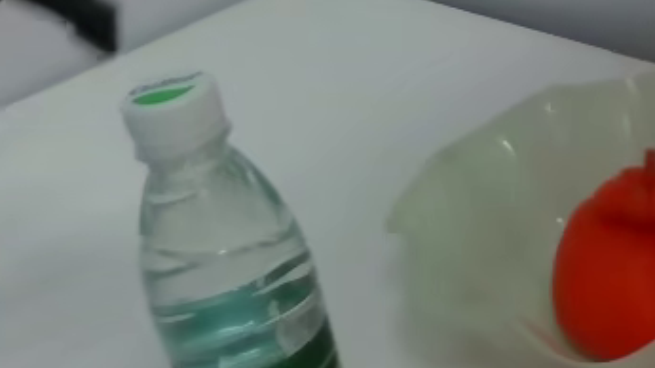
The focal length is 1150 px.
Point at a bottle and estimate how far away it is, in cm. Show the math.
Pixel: (224, 260)
Edges: (158, 333), (315, 281)
Apparent size = sqrt((315 - 158)^2 + (333 - 281)^2) = 165 px
Physical size: about 5.7 cm
Depth = focal length * physical size / apparent size = 1150 * 5.7 / 165 = 39.7 cm
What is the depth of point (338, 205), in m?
0.64
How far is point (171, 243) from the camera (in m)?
0.38
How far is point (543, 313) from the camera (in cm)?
50.2
